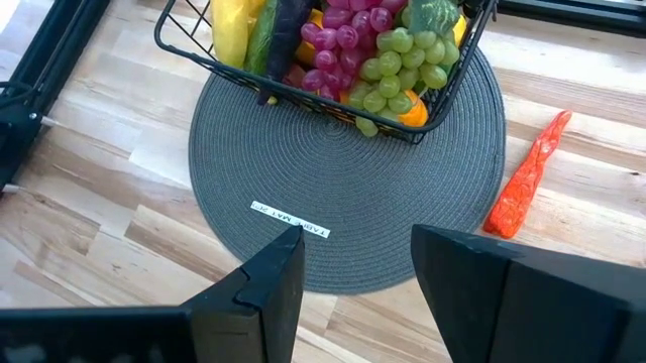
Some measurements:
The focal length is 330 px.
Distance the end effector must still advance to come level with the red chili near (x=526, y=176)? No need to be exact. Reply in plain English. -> The red chili near (x=526, y=176) lies ahead of the gripper tips, along the gripper axis, by 20 centimeters.
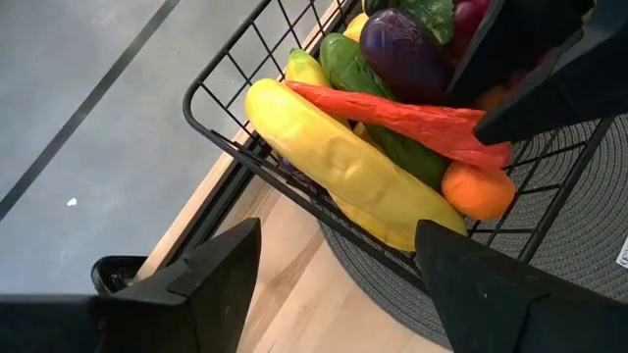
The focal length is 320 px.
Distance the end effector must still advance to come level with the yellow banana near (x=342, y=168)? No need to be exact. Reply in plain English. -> The yellow banana near (x=342, y=168) lies ahead of the gripper tips, along the gripper axis, by 7 centimeters.
